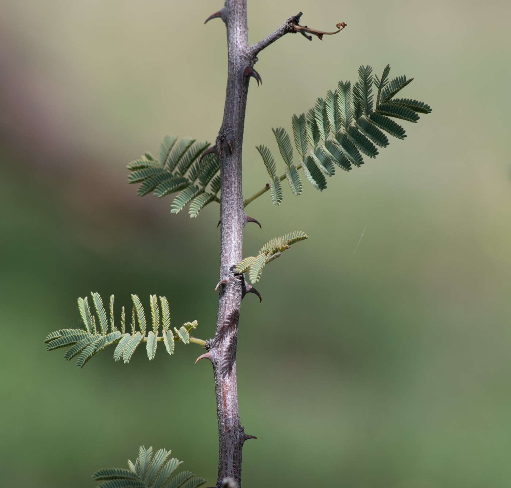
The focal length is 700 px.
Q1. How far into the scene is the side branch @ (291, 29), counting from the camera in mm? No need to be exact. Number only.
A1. 213

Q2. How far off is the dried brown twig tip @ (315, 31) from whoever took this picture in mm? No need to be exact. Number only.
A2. 211

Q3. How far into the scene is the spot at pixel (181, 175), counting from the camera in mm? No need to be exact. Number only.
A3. 245

